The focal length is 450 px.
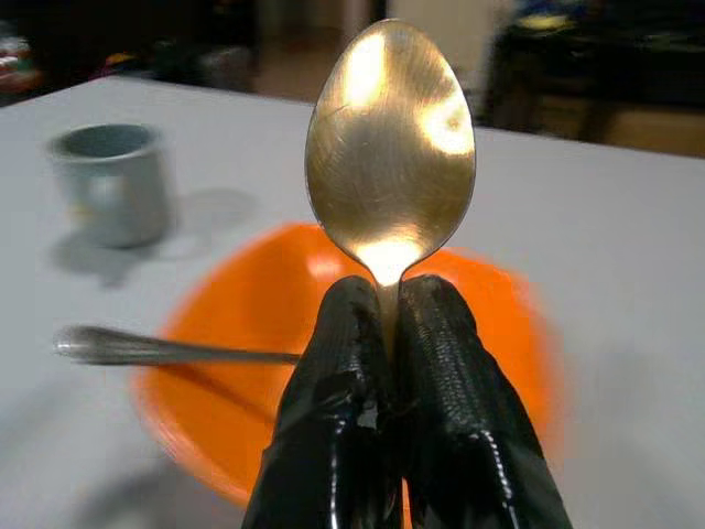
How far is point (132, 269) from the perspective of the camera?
352 millimetres

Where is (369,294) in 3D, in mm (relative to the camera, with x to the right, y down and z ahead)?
(4, 8, 94)

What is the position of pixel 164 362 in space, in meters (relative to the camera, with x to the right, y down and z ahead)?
(-0.087, 0.048, 0.206)

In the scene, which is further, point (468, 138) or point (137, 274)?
point (137, 274)

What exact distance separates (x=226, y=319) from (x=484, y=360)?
0.665ft

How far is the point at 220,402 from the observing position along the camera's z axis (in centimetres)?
21.8

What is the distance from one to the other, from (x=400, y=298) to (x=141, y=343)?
0.151m

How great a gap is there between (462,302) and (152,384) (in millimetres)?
159

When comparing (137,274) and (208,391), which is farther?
(137,274)

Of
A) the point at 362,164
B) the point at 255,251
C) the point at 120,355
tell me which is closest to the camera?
the point at 362,164

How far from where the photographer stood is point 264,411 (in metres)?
0.234

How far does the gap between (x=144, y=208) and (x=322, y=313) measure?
311 mm

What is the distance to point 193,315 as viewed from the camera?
23.5 cm

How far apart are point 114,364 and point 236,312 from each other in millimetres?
72

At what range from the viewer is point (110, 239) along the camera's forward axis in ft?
1.177

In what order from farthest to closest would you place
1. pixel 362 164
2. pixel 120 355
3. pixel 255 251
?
pixel 255 251
pixel 120 355
pixel 362 164

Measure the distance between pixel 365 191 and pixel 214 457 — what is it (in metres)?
0.135

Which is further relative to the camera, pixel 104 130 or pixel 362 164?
pixel 104 130

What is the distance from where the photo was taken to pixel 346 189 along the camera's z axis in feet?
0.369

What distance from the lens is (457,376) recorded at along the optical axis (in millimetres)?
64

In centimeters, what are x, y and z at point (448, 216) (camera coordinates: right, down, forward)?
(2.4, -1.1, 11.3)

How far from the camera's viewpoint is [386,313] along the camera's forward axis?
4.08 inches

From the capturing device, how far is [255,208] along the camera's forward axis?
0.433 m
